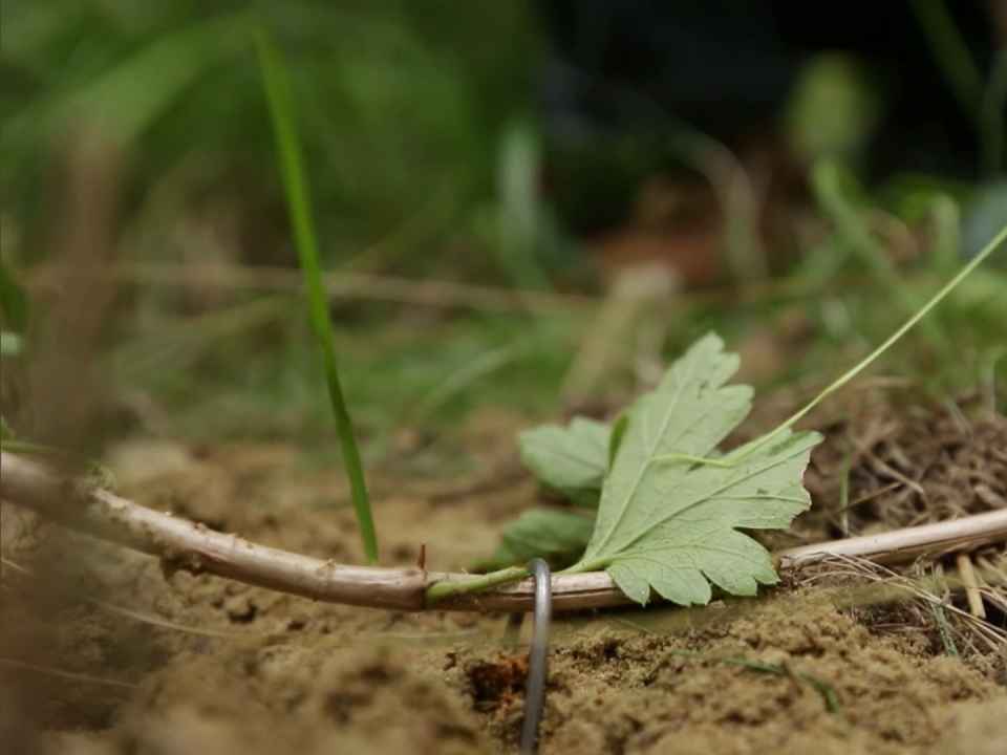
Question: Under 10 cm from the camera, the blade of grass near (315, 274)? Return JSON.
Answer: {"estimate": false}

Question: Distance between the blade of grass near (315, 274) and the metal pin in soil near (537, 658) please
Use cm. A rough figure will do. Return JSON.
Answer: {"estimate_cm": 9}

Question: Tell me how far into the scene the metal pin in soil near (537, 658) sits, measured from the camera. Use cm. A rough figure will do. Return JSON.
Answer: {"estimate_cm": 28}

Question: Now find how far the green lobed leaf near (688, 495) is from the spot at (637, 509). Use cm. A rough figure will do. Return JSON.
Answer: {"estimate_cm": 1}

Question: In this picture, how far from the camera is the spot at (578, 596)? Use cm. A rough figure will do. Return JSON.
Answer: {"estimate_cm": 29}

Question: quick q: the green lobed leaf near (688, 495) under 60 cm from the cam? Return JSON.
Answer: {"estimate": true}

